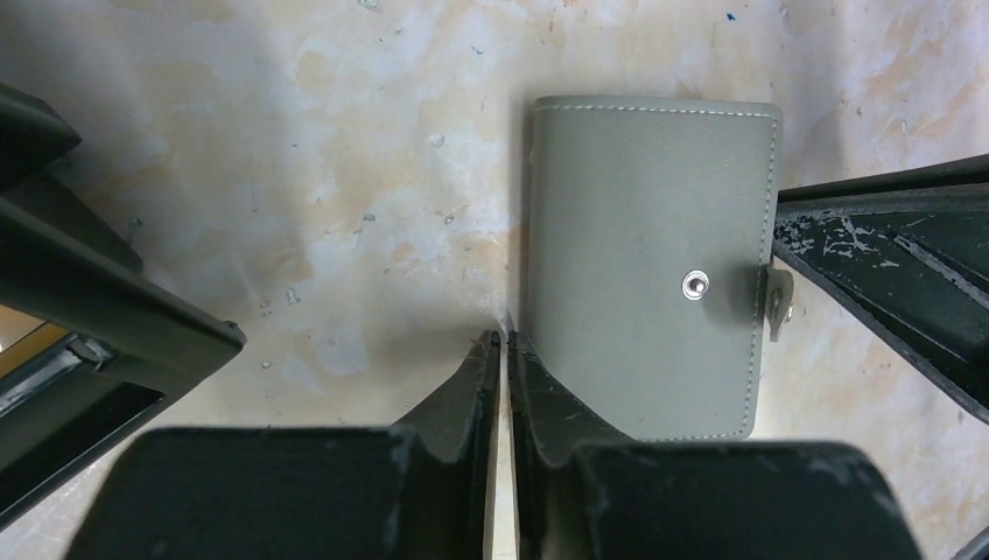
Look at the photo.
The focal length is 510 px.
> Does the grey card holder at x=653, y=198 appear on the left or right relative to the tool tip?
Right
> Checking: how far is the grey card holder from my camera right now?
Roughly 14.1 cm
